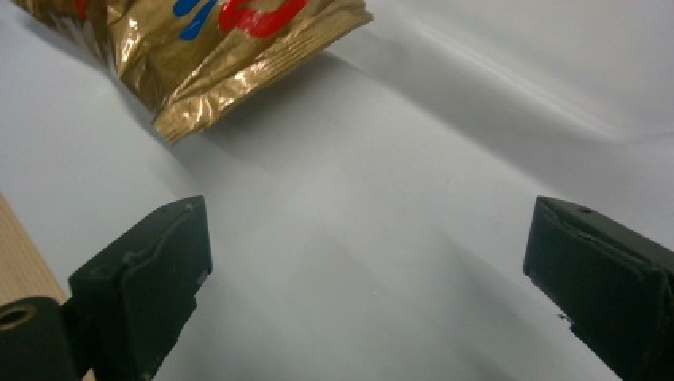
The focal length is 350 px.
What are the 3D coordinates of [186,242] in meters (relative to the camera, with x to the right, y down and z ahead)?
(-0.033, 0.011, 0.077)

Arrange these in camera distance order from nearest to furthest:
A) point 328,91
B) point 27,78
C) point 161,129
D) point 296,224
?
point 161,129, point 296,224, point 328,91, point 27,78

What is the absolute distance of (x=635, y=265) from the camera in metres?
0.062

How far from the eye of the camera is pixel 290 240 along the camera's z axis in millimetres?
125

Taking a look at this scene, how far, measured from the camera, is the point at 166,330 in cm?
6.9

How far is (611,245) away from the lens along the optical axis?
68 millimetres

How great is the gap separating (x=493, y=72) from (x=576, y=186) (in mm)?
62

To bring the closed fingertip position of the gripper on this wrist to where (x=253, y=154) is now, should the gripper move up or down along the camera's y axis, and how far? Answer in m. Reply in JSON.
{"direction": "up", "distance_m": 0.023}

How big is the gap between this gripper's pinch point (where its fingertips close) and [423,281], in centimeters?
3.0

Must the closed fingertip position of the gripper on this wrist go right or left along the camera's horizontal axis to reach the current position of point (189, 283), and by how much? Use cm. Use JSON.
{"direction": "left", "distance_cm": 4.2}

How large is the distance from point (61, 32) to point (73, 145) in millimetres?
73

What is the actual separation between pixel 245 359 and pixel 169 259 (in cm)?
5.6

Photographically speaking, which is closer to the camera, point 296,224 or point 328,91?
point 296,224

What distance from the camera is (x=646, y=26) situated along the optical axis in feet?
0.531

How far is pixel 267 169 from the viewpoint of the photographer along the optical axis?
0.458 feet

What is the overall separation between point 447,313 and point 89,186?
0.149 metres

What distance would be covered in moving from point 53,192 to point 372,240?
0.442 ft

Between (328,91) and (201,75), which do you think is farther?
(328,91)

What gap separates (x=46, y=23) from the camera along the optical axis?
0.184 meters

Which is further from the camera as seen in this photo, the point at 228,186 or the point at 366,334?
the point at 228,186

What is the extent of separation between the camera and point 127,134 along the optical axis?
0.154m

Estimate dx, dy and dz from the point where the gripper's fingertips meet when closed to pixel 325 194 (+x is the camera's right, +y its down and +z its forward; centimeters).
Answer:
(-1.3, -0.7, 2.0)

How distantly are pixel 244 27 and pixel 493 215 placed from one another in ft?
0.374

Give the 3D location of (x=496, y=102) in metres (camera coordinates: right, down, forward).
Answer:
(0.069, -0.038, 0.148)

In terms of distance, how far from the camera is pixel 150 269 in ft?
0.210

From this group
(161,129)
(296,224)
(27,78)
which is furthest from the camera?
(27,78)

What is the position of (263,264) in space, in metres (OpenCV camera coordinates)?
(-0.026, 0.026, 0.122)
